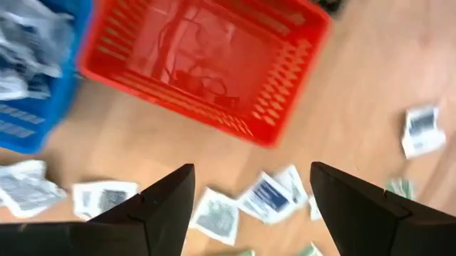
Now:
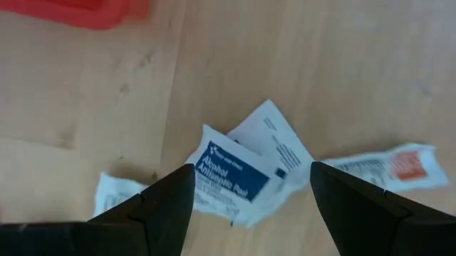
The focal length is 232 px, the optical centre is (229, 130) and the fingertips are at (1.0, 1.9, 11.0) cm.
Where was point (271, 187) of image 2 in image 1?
[289, 206]
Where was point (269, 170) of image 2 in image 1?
[289, 197]
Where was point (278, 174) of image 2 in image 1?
[293, 200]
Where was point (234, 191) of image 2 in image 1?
[270, 206]
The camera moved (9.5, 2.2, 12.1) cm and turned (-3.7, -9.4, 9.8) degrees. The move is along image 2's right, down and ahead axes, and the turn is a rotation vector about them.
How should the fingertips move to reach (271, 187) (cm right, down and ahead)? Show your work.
In image 1: (289, 206)
Lens distortion: small
With the camera's turn undone = (289, 206) rotated by (3.7, 9.4, -9.8) degrees = (342, 179)
Shift in x = 342 - 271 = 71 px
Pixels from centre = 342 - 229 = 113 px
Depth = (focal length * move right - pixels from centre * move ahead) / shift = (232 * 9.5 - 113 * 12.1) / 71 = (2204 - 1367.3) / 71 = 836.7 / 71 = 11.8 cm
Right of the camera = (x - centre x) * depth / focal length = (271 - 229) * 11.8 / 232 = 2.1 cm
Down from the camera = (y - centre y) * depth / focal length = (187 - 130) * 11.8 / 232 = 2.9 cm
Offset = (right, down, depth) - fingertips = (2.1, 2.9, 11.8) - (1.0, 1.9, 11.0) = (1.1, 1.0, 0.8) cm
Is that point where the fingertips would close? maybe
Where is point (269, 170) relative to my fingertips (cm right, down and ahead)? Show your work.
In image 1: (289, 197)
Lens distortion: small
With the camera's turn undone = (289, 197) rotated by (3.7, 9.4, -9.8) degrees = (340, 170)
Shift in x = 340 - 269 = 71 px
Pixels from centre = 340 - 229 = 111 px
Depth = (focal length * move right - pixels from centre * move ahead) / shift = (232 * 9.5 - 111 * 12.1) / 71 = (2204 - 1343.1) / 71 = 860.9 / 71 = 12.1 cm
Right of the camera = (x - centre x) * depth / focal length = (269 - 229) * 12.1 / 232 = 2.1 cm
Down from the camera = (y - centre y) * depth / focal length = (170 - 130) * 12.1 / 232 = 2.1 cm
Offset = (right, down, depth) - fingertips = (2.1, 2.1, 12.1) - (1.0, 1.9, 11.0) = (1.1, 0.2, 1.1) cm
Is that point where the fingertips would close? maybe
